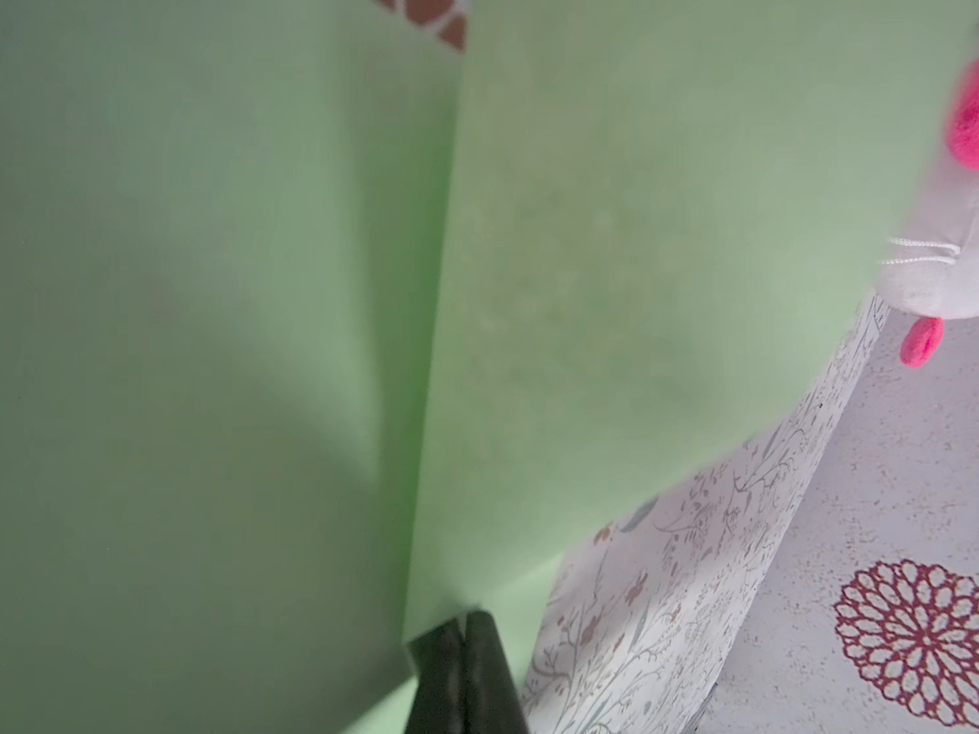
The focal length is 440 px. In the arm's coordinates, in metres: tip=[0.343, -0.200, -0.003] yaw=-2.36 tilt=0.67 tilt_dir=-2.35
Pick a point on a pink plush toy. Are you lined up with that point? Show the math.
Pink plush toy: pixel (976, 270)
Going straight down, the gripper lands at: (449, 623)
Gap right in the picture ≈ 0.263 m
Gap up in the picture ≈ 0.045 m
Picture right, in the arm's axes = (cos(yaw), sin(yaw)) = (cos(-2.36), sin(-2.36)) = (-0.710, -0.704)
Picture up, in the arm's axes = (-sin(yaw), cos(yaw)) = (0.704, -0.710)
Move = gap right × picture right + gap up × picture up = 0.263 × (-0.710, -0.704) + 0.045 × (0.704, -0.710) = (-0.155, -0.217) m
New position = tip + move = (0.343, -0.200) + (-0.155, -0.217) = (0.188, -0.417) m
Length of the move = √((-0.155)² + (-0.217)²) = 0.267 m
Lined up (within 0.02 m)? 0.267 ≥ 0.02, so no
